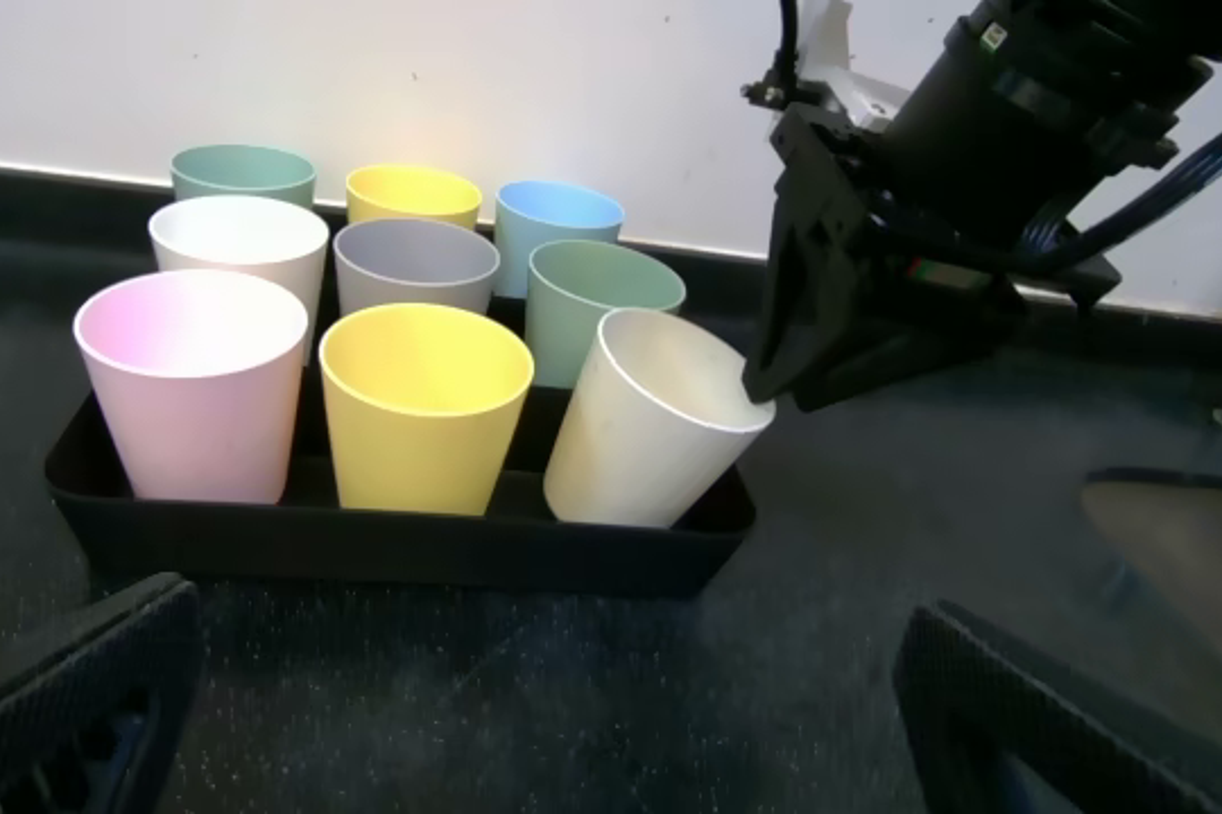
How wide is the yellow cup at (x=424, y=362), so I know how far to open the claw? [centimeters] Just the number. 6.6
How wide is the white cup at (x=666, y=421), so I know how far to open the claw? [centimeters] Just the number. 6.3
